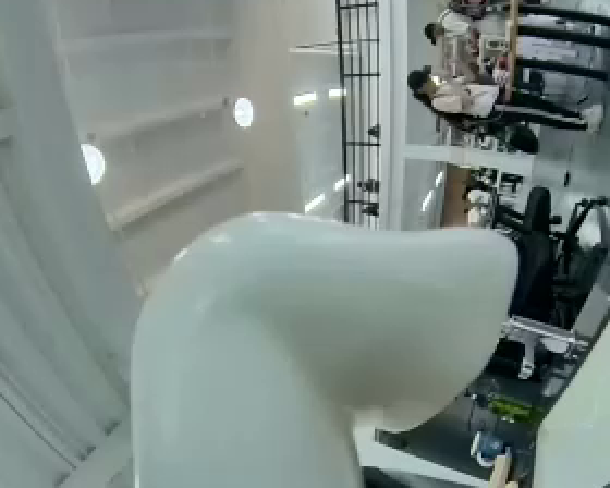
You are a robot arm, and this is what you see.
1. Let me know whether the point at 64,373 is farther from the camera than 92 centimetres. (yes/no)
yes
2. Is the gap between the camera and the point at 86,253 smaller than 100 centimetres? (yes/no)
no
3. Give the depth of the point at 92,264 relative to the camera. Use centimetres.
146.3 centimetres, roughly.
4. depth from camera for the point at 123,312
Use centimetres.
Around 163.6 centimetres.
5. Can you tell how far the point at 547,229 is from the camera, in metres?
Approximately 1.979 metres.
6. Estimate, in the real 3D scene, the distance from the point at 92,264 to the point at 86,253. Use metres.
Around 0.067 metres, point to point.
